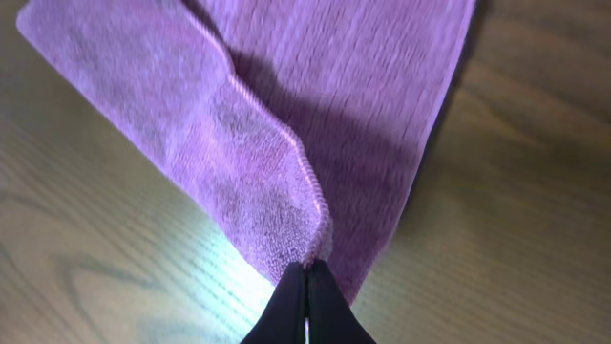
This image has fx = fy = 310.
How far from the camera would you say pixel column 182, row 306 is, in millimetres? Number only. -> 214
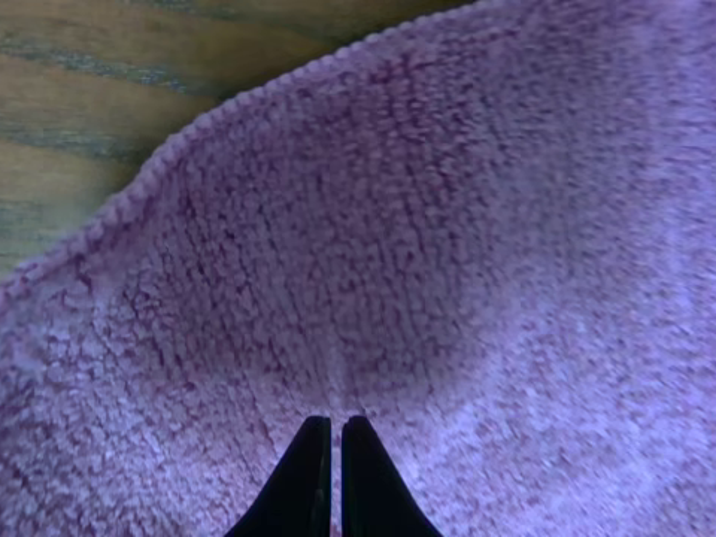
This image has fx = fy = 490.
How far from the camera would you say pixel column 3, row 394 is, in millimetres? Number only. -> 97
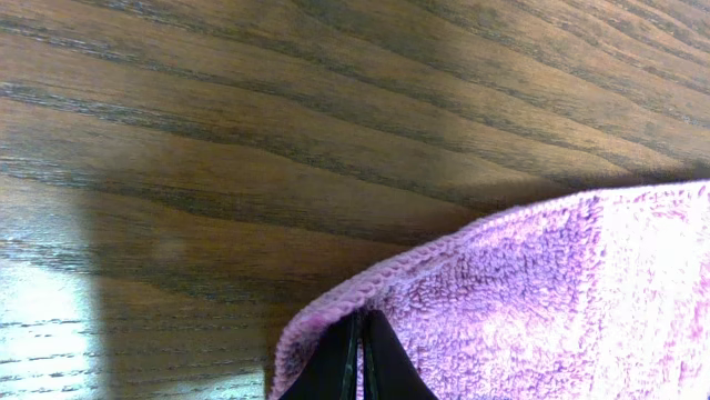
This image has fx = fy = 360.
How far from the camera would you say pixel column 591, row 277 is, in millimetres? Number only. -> 124
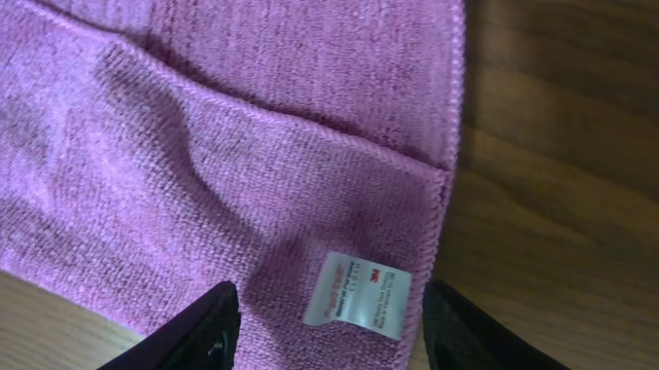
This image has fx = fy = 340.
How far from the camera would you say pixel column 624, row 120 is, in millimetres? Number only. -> 114
